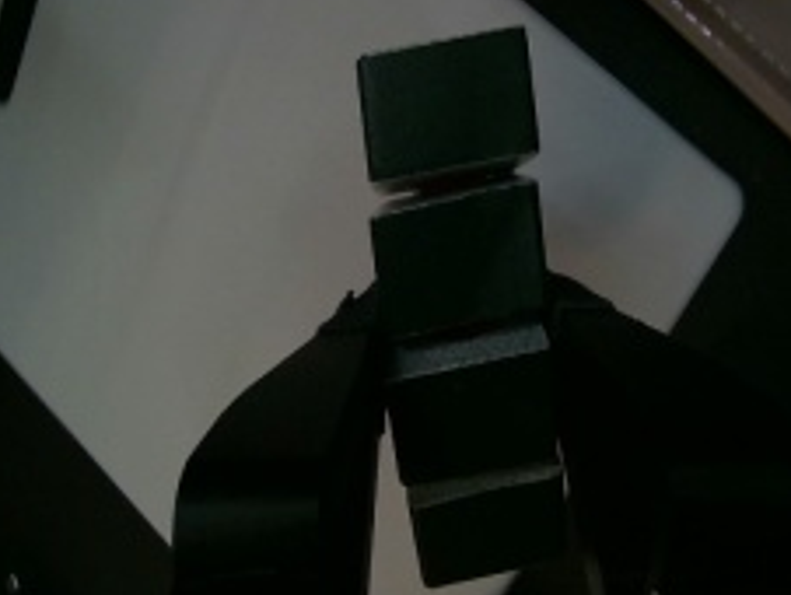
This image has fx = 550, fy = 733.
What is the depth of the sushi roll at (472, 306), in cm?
11.0
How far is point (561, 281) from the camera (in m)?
0.128
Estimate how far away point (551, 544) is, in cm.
11.1
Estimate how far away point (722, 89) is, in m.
0.210
